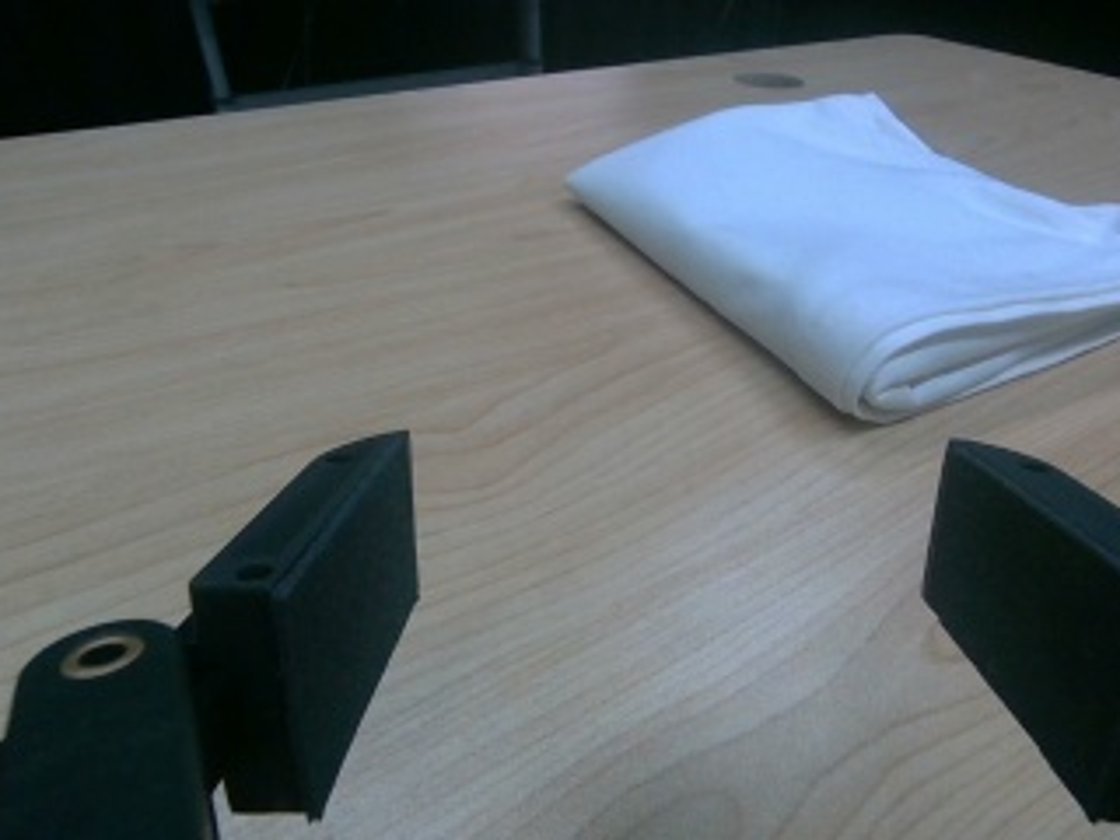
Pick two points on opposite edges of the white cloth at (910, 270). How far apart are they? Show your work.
True size ≈ 20.8 cm
Edges: (584, 164), (1113, 337)
Size in the image = √((1113 - 584)² + (337 - 164)²) = 557 px
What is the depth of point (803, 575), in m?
0.169
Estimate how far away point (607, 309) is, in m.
0.264
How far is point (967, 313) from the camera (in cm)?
20.5
